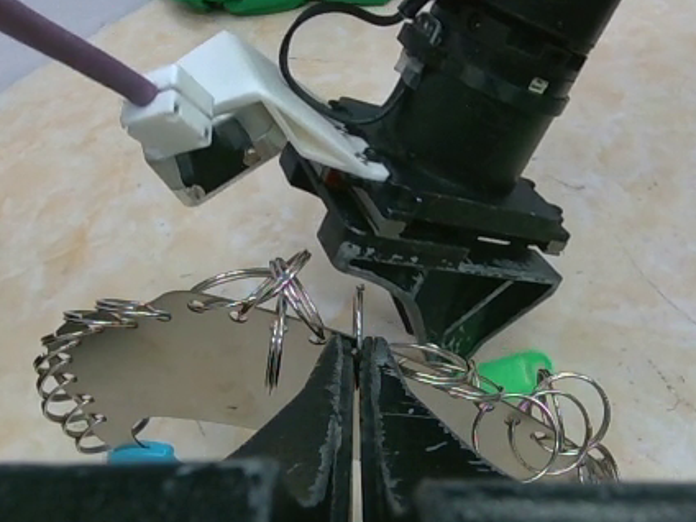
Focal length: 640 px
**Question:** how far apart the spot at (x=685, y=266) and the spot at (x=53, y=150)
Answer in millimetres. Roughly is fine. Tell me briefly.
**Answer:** The spot at (x=685, y=266) and the spot at (x=53, y=150) are 459 millimeters apart.

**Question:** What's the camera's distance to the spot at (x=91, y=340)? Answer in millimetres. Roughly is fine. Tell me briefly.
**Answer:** Measured from the camera, the spot at (x=91, y=340) is 186 millimeters away.

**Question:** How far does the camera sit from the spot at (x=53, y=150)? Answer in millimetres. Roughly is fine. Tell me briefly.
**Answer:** Looking through the camera, the spot at (x=53, y=150) is about 513 millimeters away.

